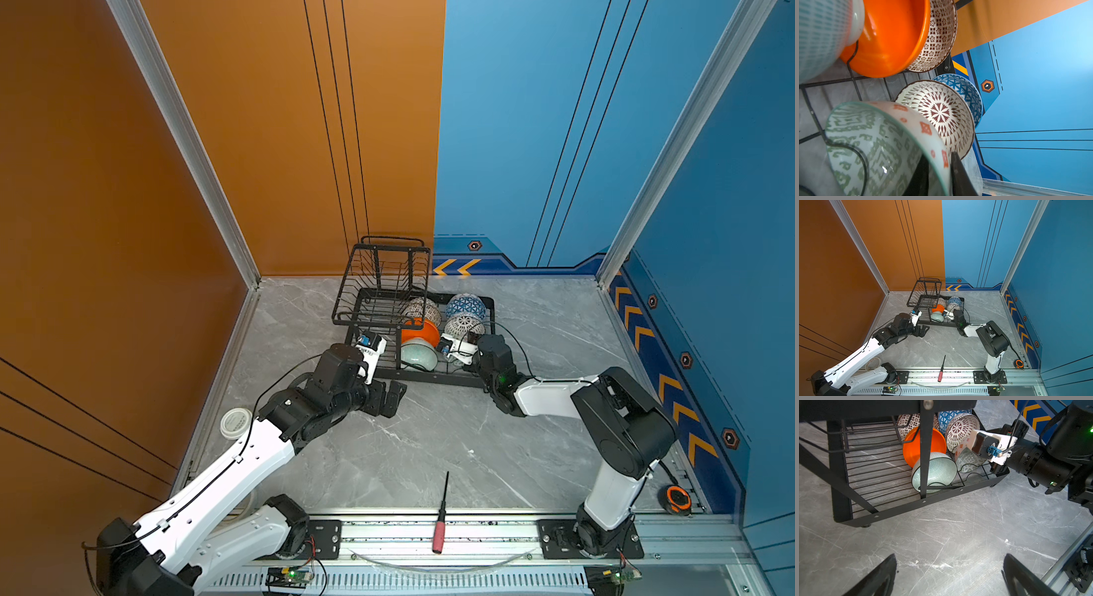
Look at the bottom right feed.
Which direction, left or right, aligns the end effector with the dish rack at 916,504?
left
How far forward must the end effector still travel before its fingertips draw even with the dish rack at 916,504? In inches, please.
6 in
